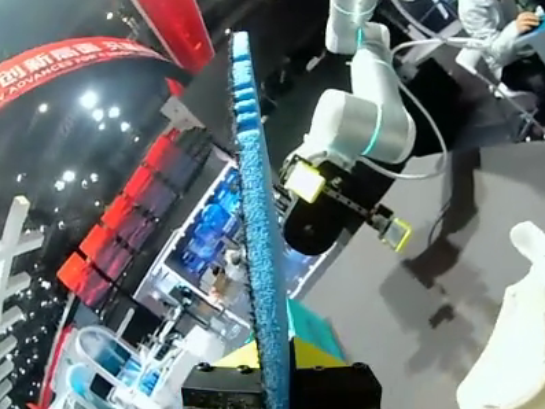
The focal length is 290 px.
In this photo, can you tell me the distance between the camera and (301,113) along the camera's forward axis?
8.275 ft

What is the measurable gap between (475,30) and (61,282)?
28.463ft

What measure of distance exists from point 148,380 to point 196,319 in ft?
6.138

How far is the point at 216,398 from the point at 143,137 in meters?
7.023

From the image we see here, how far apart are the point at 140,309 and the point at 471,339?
23.238ft

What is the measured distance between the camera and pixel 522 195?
37.0 centimetres

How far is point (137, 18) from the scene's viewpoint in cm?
393.0

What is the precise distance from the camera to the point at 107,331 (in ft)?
18.674

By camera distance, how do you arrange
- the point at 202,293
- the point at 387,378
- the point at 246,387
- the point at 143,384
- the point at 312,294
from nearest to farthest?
the point at 246,387 → the point at 387,378 → the point at 312,294 → the point at 143,384 → the point at 202,293

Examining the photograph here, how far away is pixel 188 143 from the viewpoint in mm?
6567

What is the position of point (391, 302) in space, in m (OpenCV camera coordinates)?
(0.244, 0.200, 0.537)

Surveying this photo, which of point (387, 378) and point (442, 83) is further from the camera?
point (442, 83)

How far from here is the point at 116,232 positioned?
6244mm

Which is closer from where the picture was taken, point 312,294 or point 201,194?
point 312,294

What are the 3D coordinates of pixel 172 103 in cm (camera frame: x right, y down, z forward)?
(-230.4, -233.2, 611.6)

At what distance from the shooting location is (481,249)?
40.1 centimetres

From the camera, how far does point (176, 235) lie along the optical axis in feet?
21.221

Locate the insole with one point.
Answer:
[256, 247]
